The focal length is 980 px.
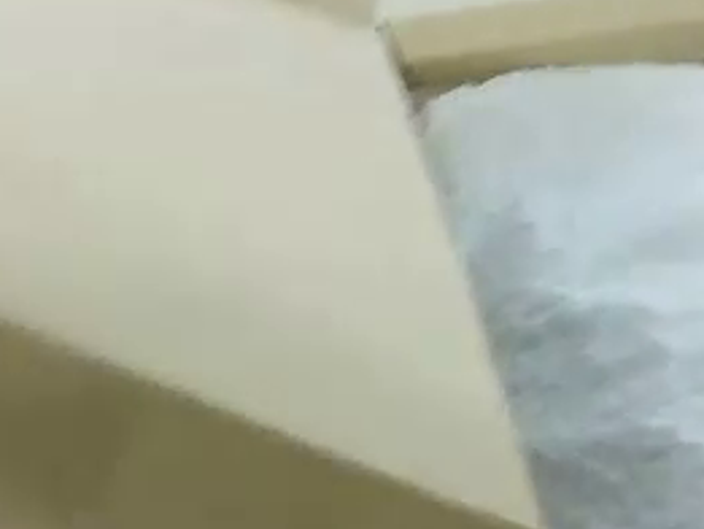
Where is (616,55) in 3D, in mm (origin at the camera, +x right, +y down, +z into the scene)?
(124, -97, 442)

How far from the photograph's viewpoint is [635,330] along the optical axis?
29.3cm

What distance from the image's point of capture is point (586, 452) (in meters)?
0.278

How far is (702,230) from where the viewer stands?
12.24 inches

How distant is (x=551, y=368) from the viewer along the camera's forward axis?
0.304m

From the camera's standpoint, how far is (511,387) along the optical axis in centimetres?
31.1

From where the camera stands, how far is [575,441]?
0.928 ft

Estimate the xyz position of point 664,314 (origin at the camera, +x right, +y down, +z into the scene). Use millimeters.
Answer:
(96, 15, 291)

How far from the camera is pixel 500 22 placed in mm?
427

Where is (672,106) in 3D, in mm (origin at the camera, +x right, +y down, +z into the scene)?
(129, -63, 377)

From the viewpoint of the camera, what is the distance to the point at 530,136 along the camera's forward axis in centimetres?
39.2

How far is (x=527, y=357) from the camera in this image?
313 mm
